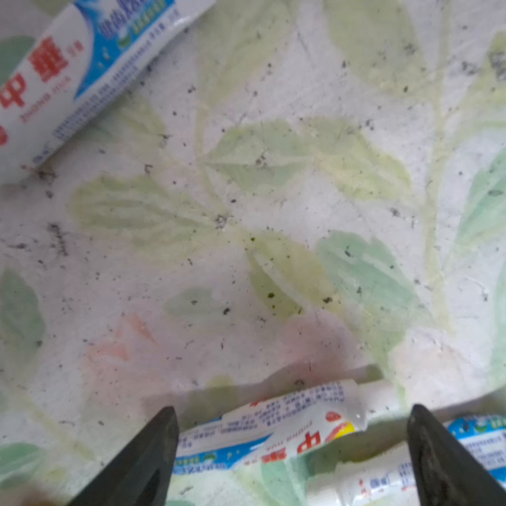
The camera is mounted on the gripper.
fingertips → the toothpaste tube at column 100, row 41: 5.1 inches
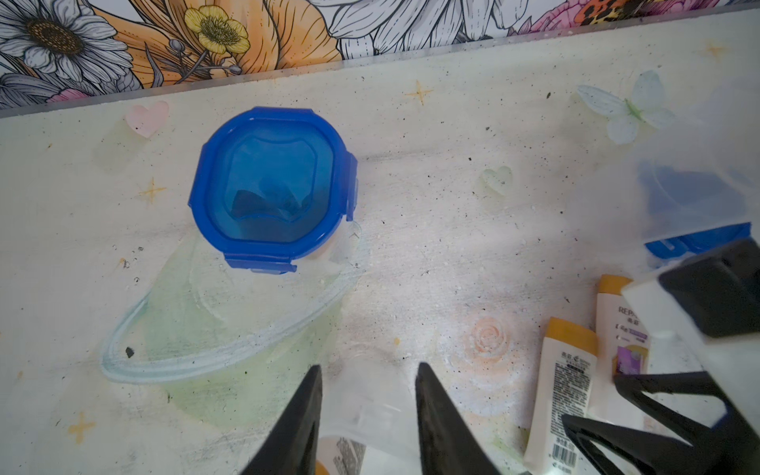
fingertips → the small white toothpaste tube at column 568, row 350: 8.7 inches
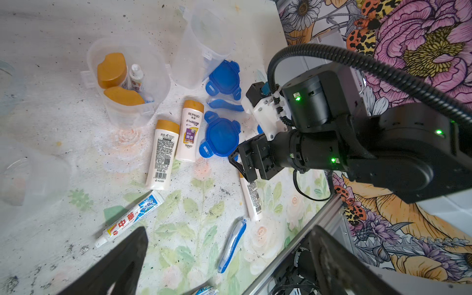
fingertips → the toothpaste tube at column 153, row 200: 9.6 inches
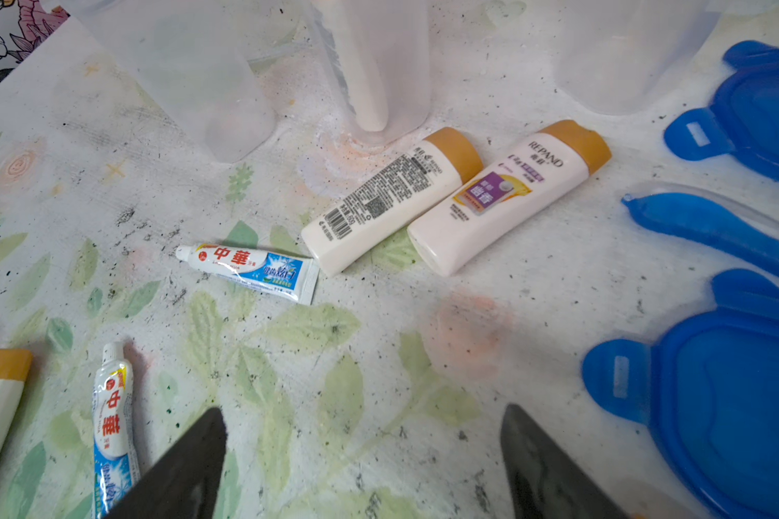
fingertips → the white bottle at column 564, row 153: 6.9 inches
